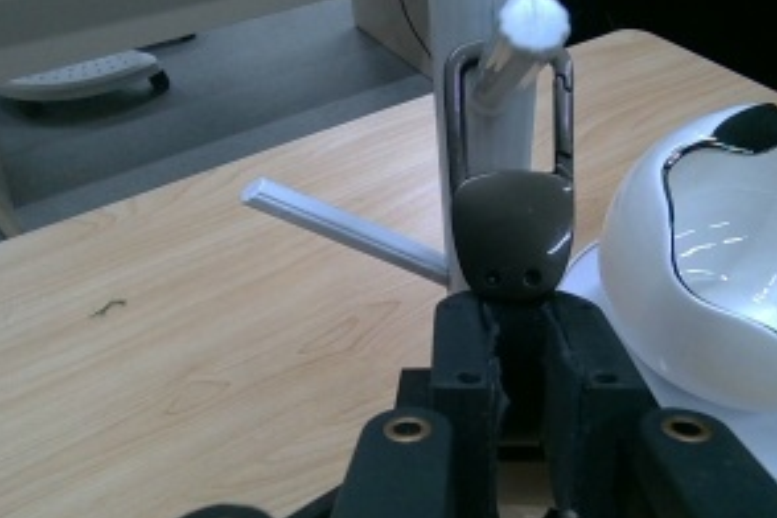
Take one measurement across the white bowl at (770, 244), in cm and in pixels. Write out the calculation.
Physical size ≈ 12.1 cm
Edges: (769, 107), (769, 408)
Apparent size = 408 − 107 = 301 px
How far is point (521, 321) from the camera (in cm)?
11.4
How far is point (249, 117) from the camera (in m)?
1.535
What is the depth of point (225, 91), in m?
1.629
